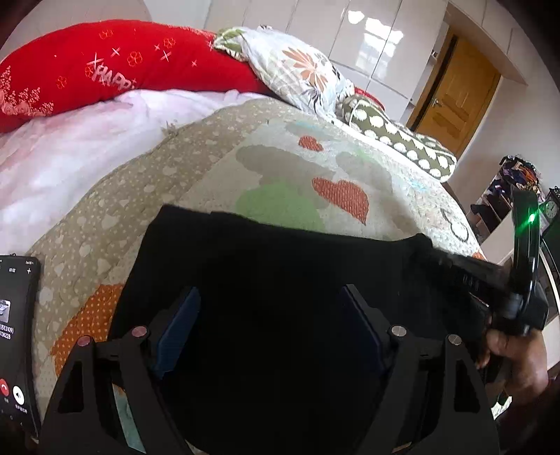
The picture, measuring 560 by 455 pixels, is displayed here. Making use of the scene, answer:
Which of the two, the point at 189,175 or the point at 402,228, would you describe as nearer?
the point at 189,175

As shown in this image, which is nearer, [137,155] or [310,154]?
[137,155]

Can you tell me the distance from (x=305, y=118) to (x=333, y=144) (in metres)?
0.150

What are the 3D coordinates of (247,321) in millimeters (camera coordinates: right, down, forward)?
(-12, 51, 112)

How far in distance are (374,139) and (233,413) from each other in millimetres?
656

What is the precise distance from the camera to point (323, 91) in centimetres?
52.7

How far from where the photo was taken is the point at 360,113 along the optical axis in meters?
0.504

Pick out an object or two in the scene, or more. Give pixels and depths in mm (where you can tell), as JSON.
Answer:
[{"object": "pants", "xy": [280, 286]}, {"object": "quilt", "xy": [196, 168], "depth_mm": 244}]

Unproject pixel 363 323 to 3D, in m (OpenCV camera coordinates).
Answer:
(0.039, 0.039, 0.077)

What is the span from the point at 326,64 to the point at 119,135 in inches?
26.56

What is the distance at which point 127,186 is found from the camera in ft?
0.636

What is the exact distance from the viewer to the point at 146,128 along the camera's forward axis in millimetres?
277

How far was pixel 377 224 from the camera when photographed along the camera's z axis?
0.267 m

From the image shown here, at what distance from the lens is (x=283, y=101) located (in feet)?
1.776

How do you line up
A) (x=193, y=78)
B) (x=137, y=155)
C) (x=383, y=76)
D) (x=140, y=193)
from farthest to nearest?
1. (x=383, y=76)
2. (x=193, y=78)
3. (x=137, y=155)
4. (x=140, y=193)

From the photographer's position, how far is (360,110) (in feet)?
1.643

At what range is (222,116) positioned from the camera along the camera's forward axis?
0.350m

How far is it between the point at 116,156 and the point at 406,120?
2.921m
